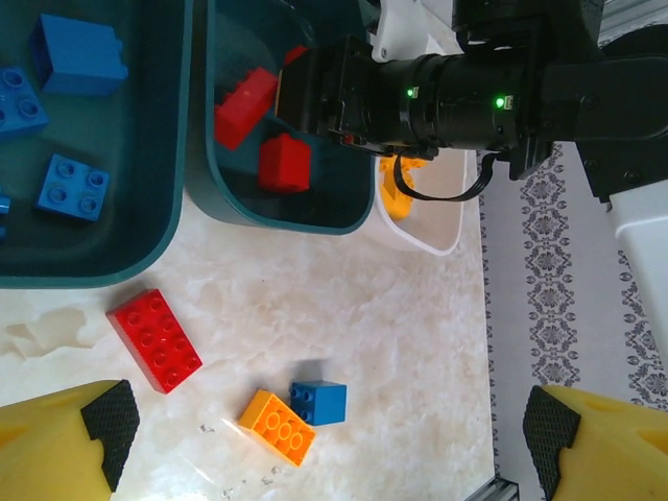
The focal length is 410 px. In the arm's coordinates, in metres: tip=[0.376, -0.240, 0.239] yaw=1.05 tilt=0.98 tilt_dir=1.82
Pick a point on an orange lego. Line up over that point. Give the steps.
Orange lego: at (267, 420)
Spot straight below the gripper: (59, 350)
Error right in the picture ≈ 0.142 m
Error up in the picture ≈ -0.058 m
Picture right, in the arm's axes = (cos(yaw), sin(yaw)) = (cos(1.05), sin(1.05)) = (0.498, 0.867)
Picture up, in the arm's axes = (-sin(yaw), cos(yaw)) = (-0.867, 0.498)
Move = error right × picture right + error up × picture up = 0.142 × (0.498, 0.867) + (-0.058) × (-0.867, 0.498) = (0.121, 0.094) m
New position = tip + move = (0.376, -0.240) + (0.121, 0.094) = (0.497, -0.146) m
Length of the move = √(0.121² + 0.094²) = 0.153 m
Lined up before the move (within 0.02 m)? 0.153 ≥ 0.02, so no
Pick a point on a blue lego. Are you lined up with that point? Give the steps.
Blue lego: at (75, 52)
Spot straight below the gripper: (59, 350)
Error right in the picture ≈ -0.018 m (measured in the arm's xy plane; from this camera angle, the point appears right of the landing spot)
Error up in the picture ≈ 0.168 m
Picture right, in the arm's axes = (cos(yaw), sin(yaw)) = (cos(1.05), sin(1.05)) = (0.498, 0.867)
Picture up, in the arm's axes = (-sin(yaw), cos(yaw)) = (-0.867, 0.498)
Move = error right × picture right + error up × picture up = -0.018 × (0.498, 0.867) + 0.168 × (-0.867, 0.498) = (-0.155, 0.068) m
New position = tip + move = (0.376, -0.240) + (-0.155, 0.068) = (0.221, -0.172) m
Length of the move = √((-0.155)² + 0.068²) = 0.169 m
Lined up (within 0.02 m)? 0.169 ≥ 0.02, so no
